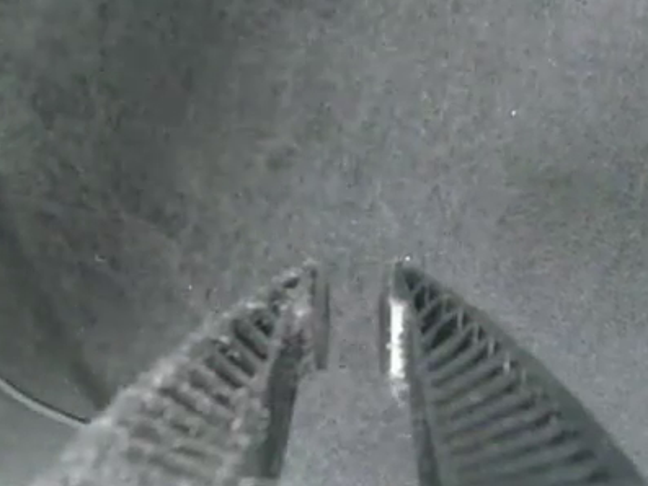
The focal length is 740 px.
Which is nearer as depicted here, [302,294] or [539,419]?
[539,419]

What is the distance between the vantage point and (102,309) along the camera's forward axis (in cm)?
19.7

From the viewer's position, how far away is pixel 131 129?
0.183m

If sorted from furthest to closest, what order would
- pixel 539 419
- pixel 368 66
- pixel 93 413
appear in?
pixel 93 413 → pixel 368 66 → pixel 539 419

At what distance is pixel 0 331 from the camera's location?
0.200 metres

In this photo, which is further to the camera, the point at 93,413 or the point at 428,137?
the point at 93,413

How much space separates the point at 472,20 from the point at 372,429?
110 mm

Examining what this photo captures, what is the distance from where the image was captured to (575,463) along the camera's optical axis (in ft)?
0.284

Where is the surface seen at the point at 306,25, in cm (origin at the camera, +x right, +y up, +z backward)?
(-0.4, 5.2, -17.3)

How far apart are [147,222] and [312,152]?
0.148 feet

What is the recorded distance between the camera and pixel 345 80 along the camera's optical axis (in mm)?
177

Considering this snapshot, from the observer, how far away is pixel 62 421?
20.7cm

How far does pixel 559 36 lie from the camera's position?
17.1cm

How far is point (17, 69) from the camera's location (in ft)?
0.592

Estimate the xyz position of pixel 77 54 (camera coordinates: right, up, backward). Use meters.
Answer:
(-0.058, 0.045, -0.179)

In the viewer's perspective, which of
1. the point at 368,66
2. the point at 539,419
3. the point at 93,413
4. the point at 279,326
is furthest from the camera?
the point at 93,413

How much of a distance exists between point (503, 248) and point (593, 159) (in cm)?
3.2

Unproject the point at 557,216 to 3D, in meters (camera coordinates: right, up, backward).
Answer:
(0.059, 0.007, -0.183)

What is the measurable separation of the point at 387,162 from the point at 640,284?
7.3cm

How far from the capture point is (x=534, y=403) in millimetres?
95

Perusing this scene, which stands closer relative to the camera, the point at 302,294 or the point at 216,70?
the point at 302,294

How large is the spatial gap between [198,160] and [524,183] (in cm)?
8.1

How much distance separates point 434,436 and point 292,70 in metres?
0.109
